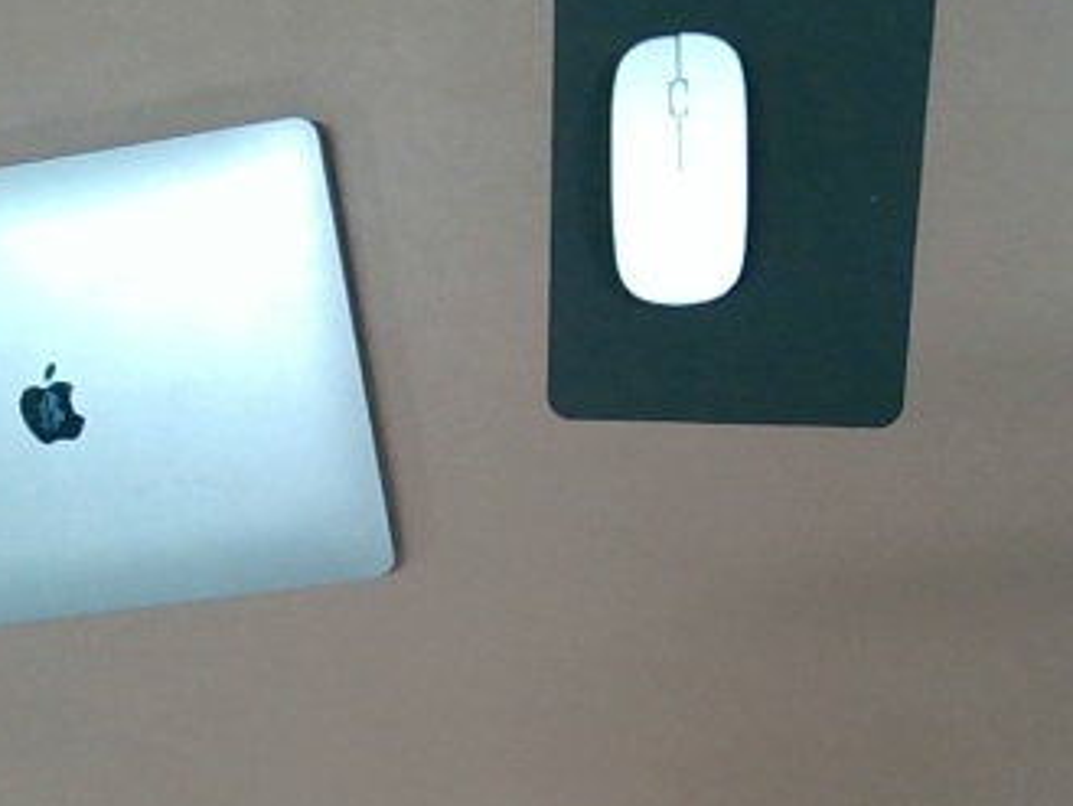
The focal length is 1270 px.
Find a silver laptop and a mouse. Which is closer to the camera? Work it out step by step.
Silver laptop: at (47, 386), depth ~ 59.7 cm
Mouse: at (676, 102), depth ~ 53.7 cm
Compare the depths: 53.7 < 59.7
Answer: mouse
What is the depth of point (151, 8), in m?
0.559
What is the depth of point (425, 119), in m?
0.565
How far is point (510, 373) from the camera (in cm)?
59.1
